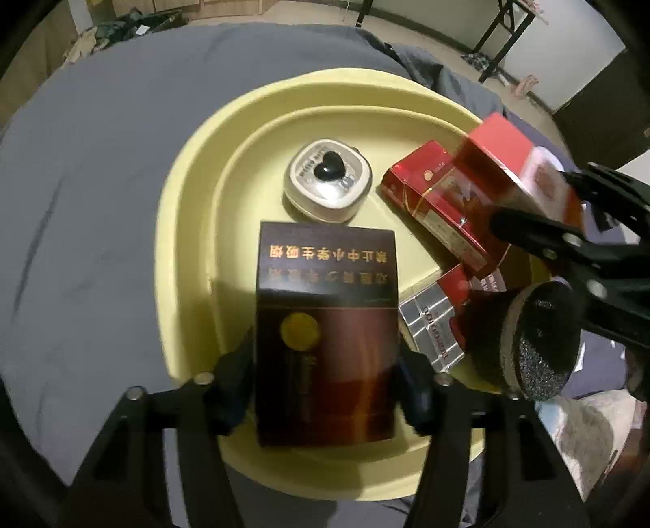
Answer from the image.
### From the surface at (385, 454), how far is the surface at (178, 396) (inches)? No need to be exact. Don't use digits.
five inches

### In three-dimensional space, how far apart are the surface at (420, 288) and the surface at (492, 399) (inches)? No need to be exact. Don't use digits.
four inches

### I need to know which of the surface at (474, 223) and the surface at (416, 77) is farther from the camera.
the surface at (416, 77)

### Checking: how far is the surface at (420, 288) from my camera right now (inches)? No need to be exact. Don't use digits.
six inches

